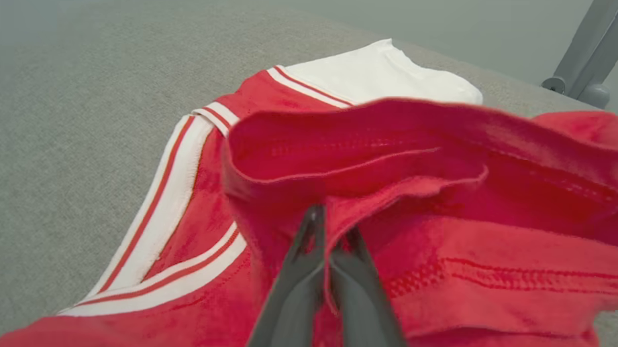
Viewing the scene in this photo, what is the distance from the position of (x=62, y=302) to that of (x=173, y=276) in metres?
0.062

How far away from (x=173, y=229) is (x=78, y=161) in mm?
105

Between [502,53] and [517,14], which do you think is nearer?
[517,14]

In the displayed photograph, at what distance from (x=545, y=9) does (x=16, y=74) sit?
68.4 centimetres

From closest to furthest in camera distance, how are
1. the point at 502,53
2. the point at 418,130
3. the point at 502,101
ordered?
1. the point at 418,130
2. the point at 502,101
3. the point at 502,53

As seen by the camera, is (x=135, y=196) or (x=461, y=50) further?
(x=461, y=50)

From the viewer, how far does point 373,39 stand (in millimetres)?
356

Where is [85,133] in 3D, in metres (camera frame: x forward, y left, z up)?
(0.247, 0.167, 0.030)

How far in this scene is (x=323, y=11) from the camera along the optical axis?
0.736 meters

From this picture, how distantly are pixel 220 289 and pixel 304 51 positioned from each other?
0.244m

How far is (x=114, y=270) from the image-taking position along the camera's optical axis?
0.170m

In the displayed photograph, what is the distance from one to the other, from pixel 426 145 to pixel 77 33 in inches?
16.70

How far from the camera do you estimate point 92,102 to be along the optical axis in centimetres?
27.2

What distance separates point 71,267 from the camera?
176 millimetres

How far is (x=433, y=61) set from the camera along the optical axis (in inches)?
12.93

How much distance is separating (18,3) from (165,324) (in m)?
0.906

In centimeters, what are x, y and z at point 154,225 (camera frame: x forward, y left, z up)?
(18.2, 8.5, -2.9)

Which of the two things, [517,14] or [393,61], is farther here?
[517,14]

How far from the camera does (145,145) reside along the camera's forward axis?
234 mm

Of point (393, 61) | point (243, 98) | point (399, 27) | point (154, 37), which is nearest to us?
point (243, 98)

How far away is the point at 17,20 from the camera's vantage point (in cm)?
70.9

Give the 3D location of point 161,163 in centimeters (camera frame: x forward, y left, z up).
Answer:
(20.3, 9.1, 0.6)

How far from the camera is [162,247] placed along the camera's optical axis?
174 millimetres
